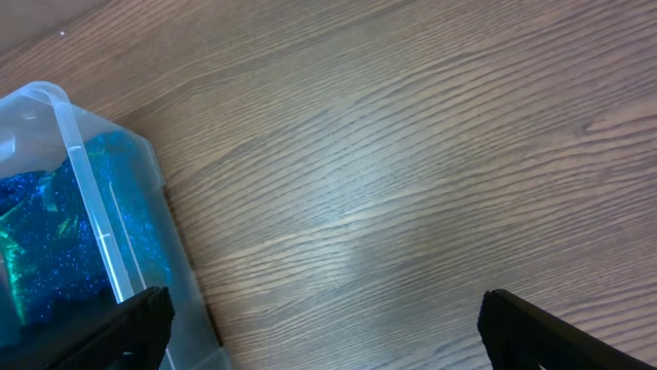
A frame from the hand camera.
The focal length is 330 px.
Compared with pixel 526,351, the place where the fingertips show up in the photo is higher.
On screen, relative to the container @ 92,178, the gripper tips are lower.
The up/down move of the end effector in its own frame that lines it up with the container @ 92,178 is 4 cm down.
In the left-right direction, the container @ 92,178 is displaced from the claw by 20 cm to the left.
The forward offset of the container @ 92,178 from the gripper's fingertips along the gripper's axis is 18 cm.
